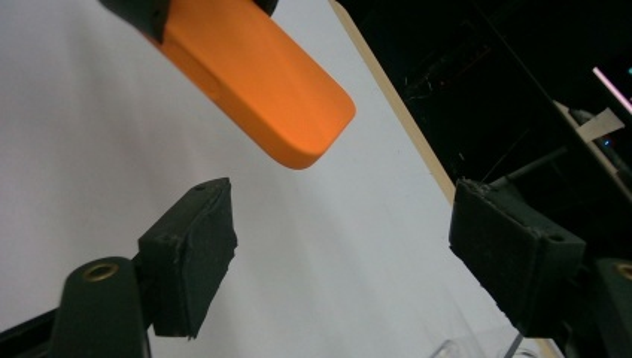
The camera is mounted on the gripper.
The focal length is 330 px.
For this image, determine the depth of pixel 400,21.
151.2 centimetres

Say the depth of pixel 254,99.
11.2 centimetres

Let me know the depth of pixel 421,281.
29.5 centimetres

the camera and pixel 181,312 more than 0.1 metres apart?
No

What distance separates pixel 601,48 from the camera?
128.0 centimetres

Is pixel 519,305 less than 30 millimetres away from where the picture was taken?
No

